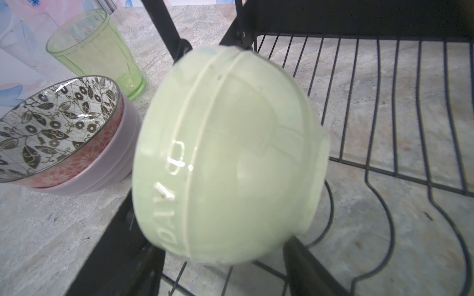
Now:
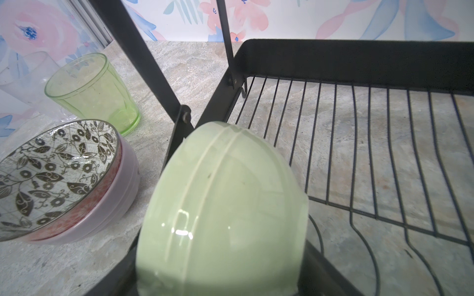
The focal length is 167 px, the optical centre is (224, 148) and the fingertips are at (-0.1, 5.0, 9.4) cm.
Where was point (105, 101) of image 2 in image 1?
[107, 60]
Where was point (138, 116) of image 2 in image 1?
[142, 82]
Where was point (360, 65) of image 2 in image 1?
[389, 12]
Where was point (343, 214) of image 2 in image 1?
[357, 176]
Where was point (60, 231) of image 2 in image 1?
[63, 180]
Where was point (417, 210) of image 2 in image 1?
[442, 173]
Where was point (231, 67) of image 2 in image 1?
[239, 17]
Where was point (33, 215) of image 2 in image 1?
[40, 167]
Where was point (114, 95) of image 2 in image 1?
[117, 55]
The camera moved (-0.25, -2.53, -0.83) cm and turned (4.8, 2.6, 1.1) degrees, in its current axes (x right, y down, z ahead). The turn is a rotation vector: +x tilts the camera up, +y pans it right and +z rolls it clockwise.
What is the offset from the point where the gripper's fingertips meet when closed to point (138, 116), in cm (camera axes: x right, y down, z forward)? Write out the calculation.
In image 1: (142, 82)
Lens distortion: small, but non-square pixels can throw off triangulation
Estimated depth ≈ 27.7 cm
Right of the camera ≈ -14.3 cm
Down from the camera ≈ -5.0 cm
Offset = (right, down, depth) - fingertips = (-14.3, -5.0, 27.7) - (-0.1, 5.0, 9.4) = (-14.2, -10.0, 18.3) cm
Is that point where the fingertips would close? no
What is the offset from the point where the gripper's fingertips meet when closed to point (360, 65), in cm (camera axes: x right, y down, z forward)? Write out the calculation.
In image 1: (389, 12)
Lens distortion: small
Without the rotation = (389, 12) rotated by (-4.8, -2.6, -1.1) degrees = (363, 36)
Disparity in y = 36 - 65 = -29 px
Pixels from centre = 36 - 148 = -112 px
Depth = (focal length · move down - pixels from centre · move ahead) / disparity = (167 · (-2.53) - (-112) · (-0.83)) / (-29) = (-422.51 - 92.96) / (-29) = -515.47 / (-29) = 17.8 cm
Right of the camera ≈ 14.7 cm
Down from the camera ≈ -8.3 cm
Offset = (right, down, depth) - fingertips = (14.7, -8.3, 17.8) - (-0.1, 5.0, 9.4) = (14.8, -13.3, 8.4) cm
Is that point where the fingertips would close? no
